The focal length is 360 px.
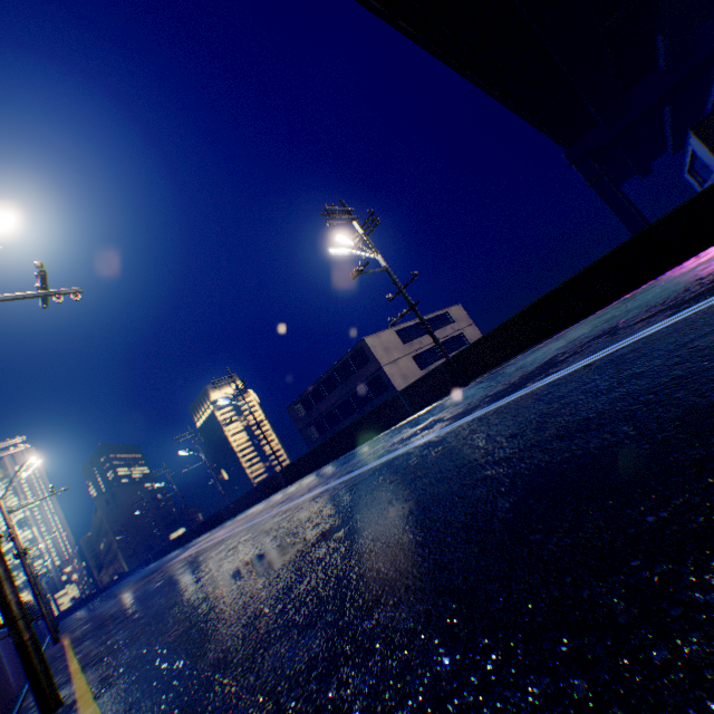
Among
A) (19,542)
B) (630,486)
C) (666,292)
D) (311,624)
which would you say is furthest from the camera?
(19,542)

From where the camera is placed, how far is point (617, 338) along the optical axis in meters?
5.26

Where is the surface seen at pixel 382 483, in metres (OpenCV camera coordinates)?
(0.39, 1.96, 5.52)

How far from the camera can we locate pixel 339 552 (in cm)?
347

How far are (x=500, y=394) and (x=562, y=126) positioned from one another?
37.9 metres

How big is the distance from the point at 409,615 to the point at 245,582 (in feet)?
12.2

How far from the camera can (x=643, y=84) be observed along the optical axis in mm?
33688

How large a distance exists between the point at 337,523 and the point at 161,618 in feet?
12.5

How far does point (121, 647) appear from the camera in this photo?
5.59 meters

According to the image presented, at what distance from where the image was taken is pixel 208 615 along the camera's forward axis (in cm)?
423

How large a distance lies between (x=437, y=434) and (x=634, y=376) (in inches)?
157

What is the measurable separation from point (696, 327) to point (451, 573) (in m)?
3.51

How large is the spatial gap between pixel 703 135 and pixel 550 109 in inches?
671

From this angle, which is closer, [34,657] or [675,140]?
[34,657]

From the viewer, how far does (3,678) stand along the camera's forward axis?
616 cm

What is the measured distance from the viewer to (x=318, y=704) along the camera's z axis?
1565 millimetres

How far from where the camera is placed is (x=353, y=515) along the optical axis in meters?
4.62

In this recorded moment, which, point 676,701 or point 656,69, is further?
point 656,69

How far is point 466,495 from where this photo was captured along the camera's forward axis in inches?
113

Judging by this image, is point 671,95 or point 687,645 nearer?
point 687,645

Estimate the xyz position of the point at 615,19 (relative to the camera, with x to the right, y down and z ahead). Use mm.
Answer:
(16707, -21831, 23094)

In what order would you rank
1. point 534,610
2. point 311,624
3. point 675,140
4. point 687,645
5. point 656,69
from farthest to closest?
point 675,140, point 656,69, point 311,624, point 534,610, point 687,645

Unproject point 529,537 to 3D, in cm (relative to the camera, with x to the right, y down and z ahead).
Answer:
(87, 91, 181)
